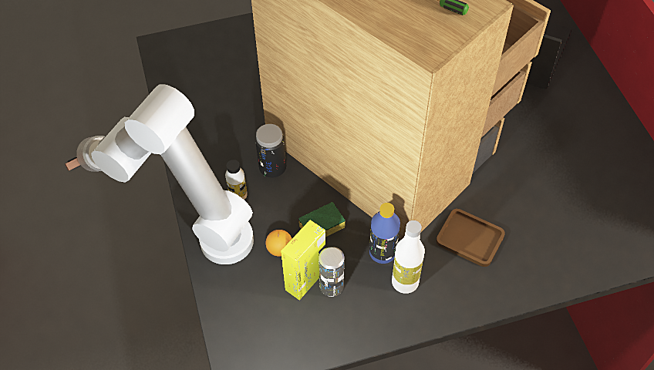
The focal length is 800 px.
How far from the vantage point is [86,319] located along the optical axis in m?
2.747

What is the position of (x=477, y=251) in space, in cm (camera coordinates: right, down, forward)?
(34.0, 15.1, 181.9)

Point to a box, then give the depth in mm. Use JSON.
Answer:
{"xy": [303, 259], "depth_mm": 1640}

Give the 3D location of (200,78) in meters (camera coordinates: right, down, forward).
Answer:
(-0.336, -0.283, 2.127)

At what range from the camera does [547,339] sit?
8.835 ft

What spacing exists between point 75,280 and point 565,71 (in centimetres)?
179.1

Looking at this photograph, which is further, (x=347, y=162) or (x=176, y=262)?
(x=176, y=262)

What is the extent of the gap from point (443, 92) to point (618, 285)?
2.180 ft

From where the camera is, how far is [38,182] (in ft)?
10.082

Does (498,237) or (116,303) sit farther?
(116,303)

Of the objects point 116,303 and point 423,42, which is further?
point 116,303

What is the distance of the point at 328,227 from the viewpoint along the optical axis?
71.78 inches

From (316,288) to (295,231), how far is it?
6.11 inches

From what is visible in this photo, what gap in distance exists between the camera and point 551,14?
2.253 metres

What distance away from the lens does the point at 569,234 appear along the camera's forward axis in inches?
72.67

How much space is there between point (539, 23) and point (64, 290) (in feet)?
6.261

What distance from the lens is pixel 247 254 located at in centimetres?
181.5

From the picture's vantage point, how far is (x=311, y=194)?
1.914 meters

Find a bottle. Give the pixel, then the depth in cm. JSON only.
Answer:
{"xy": [408, 260], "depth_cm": 164.7}
